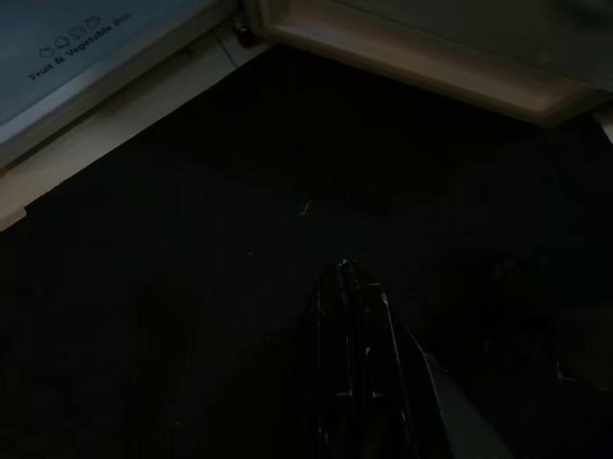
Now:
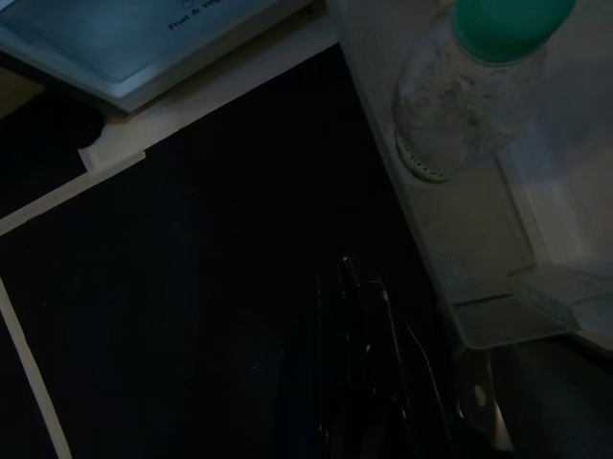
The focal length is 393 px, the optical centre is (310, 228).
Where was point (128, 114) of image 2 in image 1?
[1, 170]
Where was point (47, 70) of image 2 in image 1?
out of view
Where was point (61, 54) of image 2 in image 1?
out of view
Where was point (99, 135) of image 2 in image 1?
out of view
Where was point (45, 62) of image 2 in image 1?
out of view
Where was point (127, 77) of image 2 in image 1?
out of view
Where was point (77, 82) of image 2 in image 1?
out of view
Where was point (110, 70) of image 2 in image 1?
out of view
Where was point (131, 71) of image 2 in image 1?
out of view
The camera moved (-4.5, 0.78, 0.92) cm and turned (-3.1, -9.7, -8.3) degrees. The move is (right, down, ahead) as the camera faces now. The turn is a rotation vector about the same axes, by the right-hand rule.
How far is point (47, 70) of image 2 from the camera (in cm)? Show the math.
In image 1: out of view, so can't triangulate
Estimated depth: about 52.0 cm
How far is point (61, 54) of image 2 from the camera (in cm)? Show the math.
In image 1: out of view, so can't triangulate
Estimated depth: about 53.1 cm
